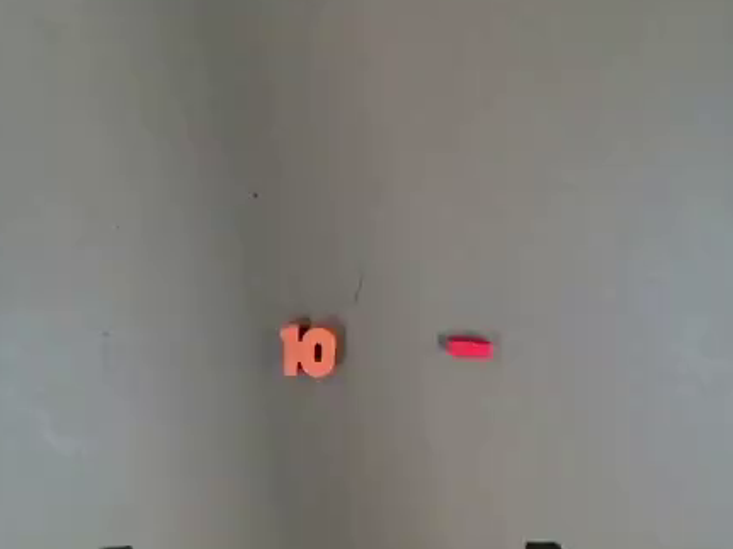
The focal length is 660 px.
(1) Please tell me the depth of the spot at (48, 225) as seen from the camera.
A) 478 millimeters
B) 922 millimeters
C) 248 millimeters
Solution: A)
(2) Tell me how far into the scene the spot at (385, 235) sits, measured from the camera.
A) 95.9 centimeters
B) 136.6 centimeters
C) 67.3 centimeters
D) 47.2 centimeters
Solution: D)
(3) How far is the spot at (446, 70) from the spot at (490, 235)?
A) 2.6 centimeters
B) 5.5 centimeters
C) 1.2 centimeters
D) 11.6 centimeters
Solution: D)
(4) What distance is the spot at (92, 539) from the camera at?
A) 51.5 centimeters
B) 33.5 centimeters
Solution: A)
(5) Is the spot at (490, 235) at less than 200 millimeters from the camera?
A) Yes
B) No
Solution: B)
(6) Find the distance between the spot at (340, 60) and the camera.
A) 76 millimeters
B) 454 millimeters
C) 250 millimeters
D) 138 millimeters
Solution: B)
